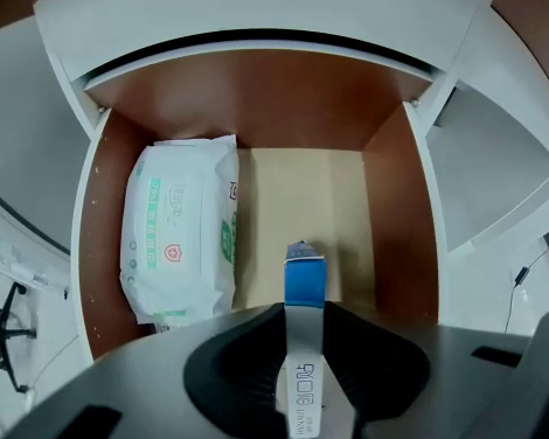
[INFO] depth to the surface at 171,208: 0.157 m
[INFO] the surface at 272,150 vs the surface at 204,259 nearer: The surface at 204,259
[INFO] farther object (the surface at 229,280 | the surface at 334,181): The surface at 334,181
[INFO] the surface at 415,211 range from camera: 0.119 m
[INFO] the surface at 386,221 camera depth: 0.163 m
